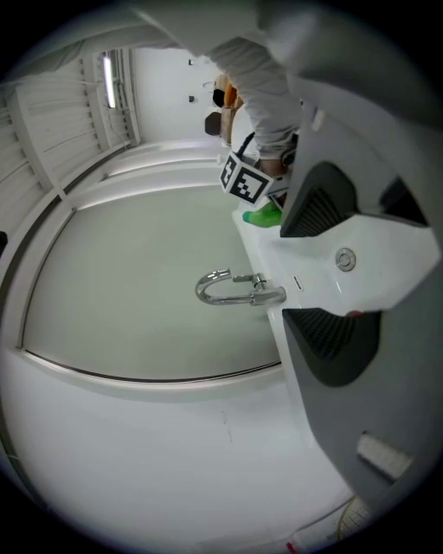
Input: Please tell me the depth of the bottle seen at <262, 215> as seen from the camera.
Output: 11.1 in
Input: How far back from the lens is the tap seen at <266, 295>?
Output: 14.3 in
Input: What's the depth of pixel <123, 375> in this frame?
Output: 15.1 in
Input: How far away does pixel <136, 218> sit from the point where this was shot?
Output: 33.6 in
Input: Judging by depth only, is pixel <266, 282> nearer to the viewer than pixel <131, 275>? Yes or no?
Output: yes
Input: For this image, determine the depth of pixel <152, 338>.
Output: 18.6 in
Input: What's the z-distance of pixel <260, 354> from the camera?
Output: 18.0 in
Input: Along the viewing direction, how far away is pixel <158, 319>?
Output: 20.2 in
